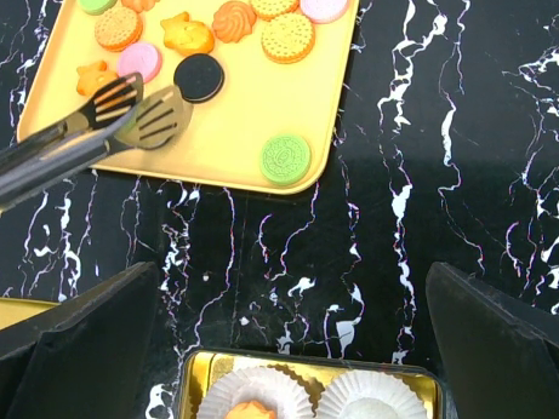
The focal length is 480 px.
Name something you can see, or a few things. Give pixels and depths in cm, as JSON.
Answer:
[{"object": "black marbled worktop", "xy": [509, 99], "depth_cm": 37.2}, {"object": "black cookie", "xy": [198, 76], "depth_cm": 43.6}, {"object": "open gold tin", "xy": [315, 361], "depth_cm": 32.9}, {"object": "yellow tray", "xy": [211, 160], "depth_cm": 41.9}]

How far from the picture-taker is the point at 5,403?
73 millimetres

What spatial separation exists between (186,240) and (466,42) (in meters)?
0.290

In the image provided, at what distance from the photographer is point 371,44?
415 mm

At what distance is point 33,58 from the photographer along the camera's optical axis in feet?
1.658

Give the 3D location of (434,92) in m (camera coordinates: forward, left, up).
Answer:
(0.389, -0.129, 0.097)

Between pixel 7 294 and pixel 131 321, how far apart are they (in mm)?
373

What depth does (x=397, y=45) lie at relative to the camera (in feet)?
1.342

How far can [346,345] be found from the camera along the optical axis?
0.352 meters

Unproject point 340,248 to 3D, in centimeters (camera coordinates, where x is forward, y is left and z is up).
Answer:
(37.3, -4.8, -3.1)

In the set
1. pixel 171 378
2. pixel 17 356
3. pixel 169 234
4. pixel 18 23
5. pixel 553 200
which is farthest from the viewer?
pixel 18 23

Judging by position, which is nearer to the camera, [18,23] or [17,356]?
[17,356]

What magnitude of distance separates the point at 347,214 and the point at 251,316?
111 mm

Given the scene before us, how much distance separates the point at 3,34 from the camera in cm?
52.5

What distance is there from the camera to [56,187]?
45.4 cm

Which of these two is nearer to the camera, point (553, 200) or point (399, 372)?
point (399, 372)

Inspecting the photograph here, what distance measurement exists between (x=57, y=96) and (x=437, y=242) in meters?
0.388

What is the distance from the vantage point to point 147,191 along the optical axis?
42.9cm
